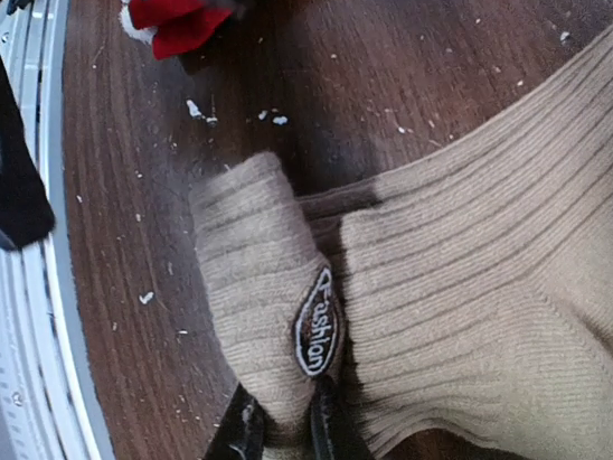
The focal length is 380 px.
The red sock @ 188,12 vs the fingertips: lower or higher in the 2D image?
higher
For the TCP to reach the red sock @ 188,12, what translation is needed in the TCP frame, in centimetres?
left 3.6, up 9.6, forward 7.8
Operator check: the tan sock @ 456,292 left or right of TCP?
right
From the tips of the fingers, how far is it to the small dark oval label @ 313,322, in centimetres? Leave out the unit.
3.0
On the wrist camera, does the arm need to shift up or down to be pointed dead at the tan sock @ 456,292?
up
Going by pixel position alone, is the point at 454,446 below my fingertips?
yes
